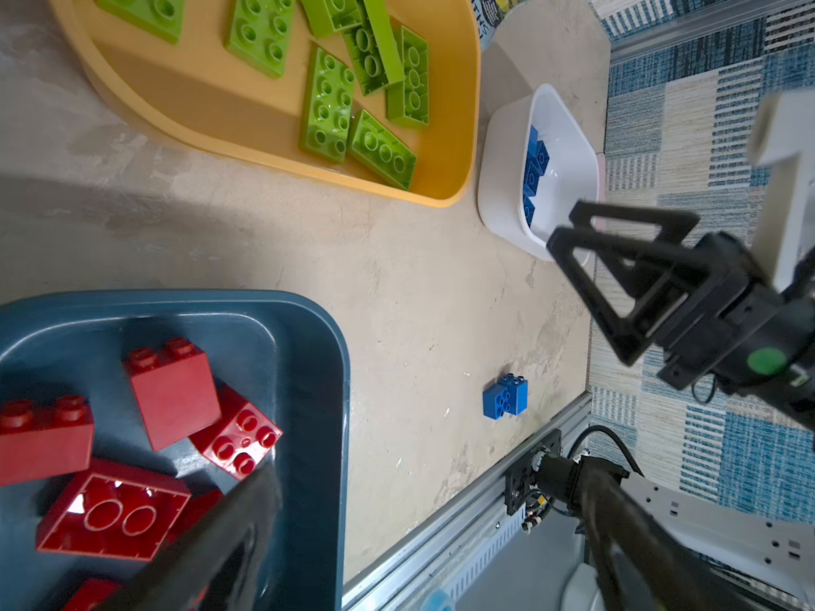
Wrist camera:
Prompt: The yellow bin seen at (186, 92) within 400 millimetres of the fingers' ends? Write 1 for yes and 0 for no.
Response: 1

Prompt: the red lego seen at (172, 383) less than 200 millimetres from the end effector fingertips
Write 1 for yes and 0 for no.
Response: 1

